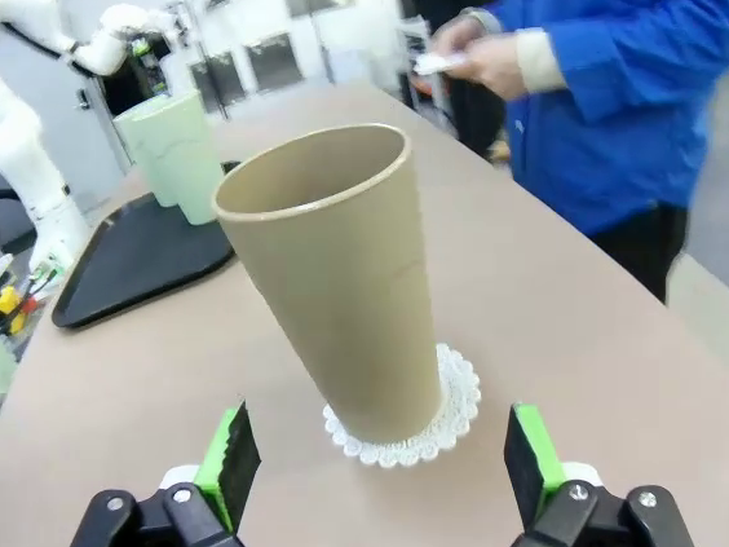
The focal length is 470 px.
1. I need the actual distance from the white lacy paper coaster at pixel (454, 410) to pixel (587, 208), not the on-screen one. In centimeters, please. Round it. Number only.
45
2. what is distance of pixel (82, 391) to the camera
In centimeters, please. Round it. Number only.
37
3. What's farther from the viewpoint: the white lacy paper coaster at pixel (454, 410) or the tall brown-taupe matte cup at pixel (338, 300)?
white lacy paper coaster
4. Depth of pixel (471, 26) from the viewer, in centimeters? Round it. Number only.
61
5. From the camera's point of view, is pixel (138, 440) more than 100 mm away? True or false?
true
